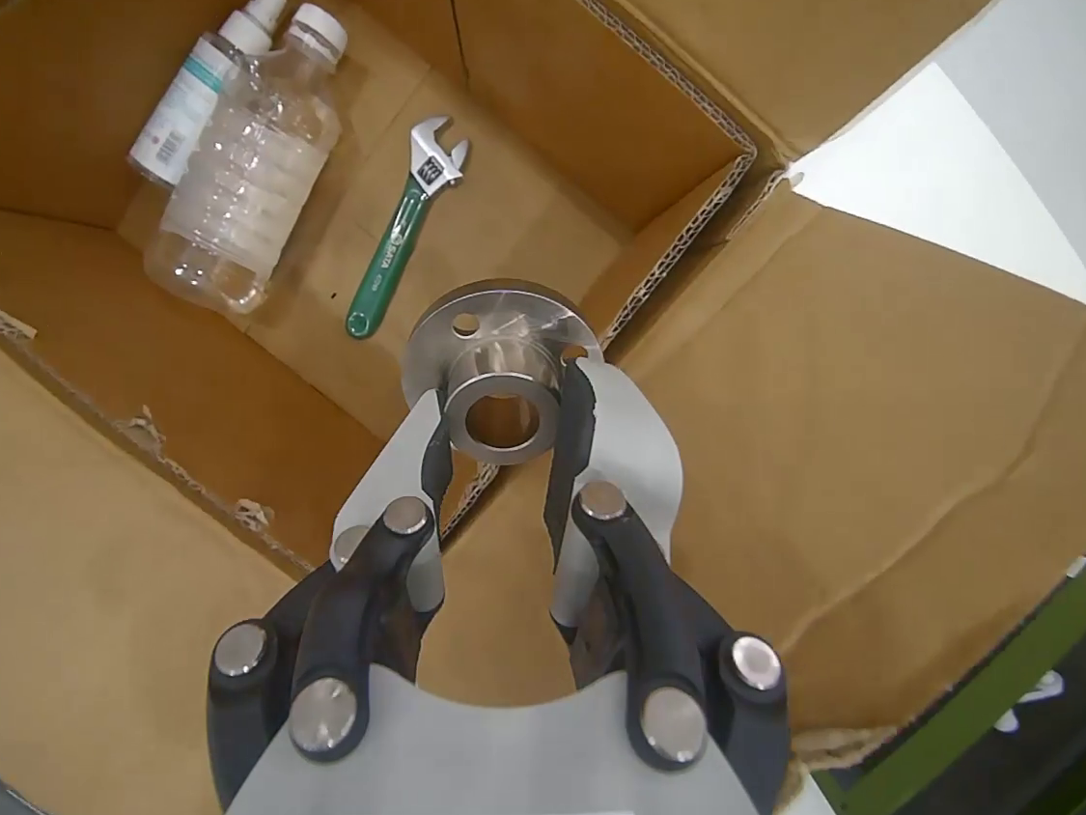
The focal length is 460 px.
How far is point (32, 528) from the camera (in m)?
0.160
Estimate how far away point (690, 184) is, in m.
0.198
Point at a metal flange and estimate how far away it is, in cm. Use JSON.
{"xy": [489, 323], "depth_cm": 12.8}
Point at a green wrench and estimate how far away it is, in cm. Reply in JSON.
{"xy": [401, 228], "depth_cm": 29.6}
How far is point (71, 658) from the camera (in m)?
0.156
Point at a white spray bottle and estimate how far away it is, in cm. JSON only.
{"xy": [184, 103], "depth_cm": 25.6}
